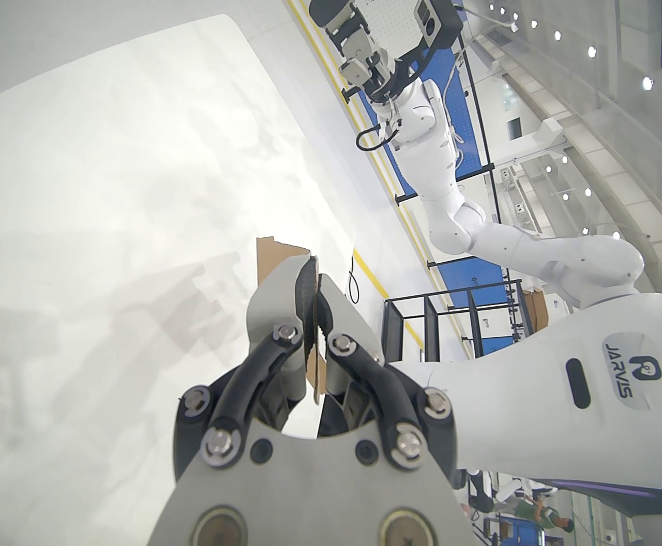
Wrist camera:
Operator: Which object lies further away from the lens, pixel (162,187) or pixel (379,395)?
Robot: Pixel (162,187).
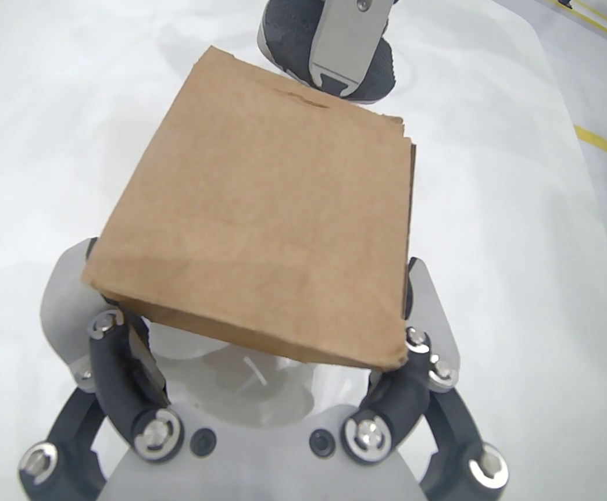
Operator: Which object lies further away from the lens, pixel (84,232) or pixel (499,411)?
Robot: Pixel (499,411).
